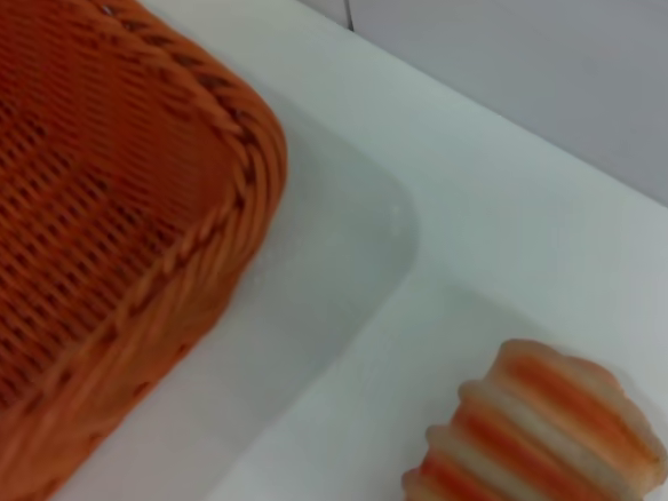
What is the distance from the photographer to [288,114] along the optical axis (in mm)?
301

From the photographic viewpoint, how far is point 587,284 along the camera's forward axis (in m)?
0.251

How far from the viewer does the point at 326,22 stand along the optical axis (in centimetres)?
31.9

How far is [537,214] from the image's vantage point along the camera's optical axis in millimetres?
265

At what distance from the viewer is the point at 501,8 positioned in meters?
0.241

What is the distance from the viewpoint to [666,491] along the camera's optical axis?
21.8 cm

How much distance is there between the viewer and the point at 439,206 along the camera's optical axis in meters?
0.272

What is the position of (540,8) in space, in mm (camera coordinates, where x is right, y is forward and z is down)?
(68, 229, -79)

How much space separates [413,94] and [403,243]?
70 mm

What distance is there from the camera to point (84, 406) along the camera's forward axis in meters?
0.163

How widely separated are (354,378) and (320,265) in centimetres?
4.6

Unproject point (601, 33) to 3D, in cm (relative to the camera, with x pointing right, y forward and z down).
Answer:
(8.4, 22.0, -6.8)

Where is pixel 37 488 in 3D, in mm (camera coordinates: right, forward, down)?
(-91, 214, 73)

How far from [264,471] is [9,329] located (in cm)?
11.2

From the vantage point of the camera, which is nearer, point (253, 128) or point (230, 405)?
point (253, 128)

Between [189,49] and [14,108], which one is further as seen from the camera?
[14,108]

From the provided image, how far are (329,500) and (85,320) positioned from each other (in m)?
0.113

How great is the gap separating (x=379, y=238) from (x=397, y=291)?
0.077 feet

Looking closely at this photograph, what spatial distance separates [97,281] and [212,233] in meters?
0.110

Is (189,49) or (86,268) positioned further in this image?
(86,268)

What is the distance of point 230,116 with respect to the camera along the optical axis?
0.622 ft
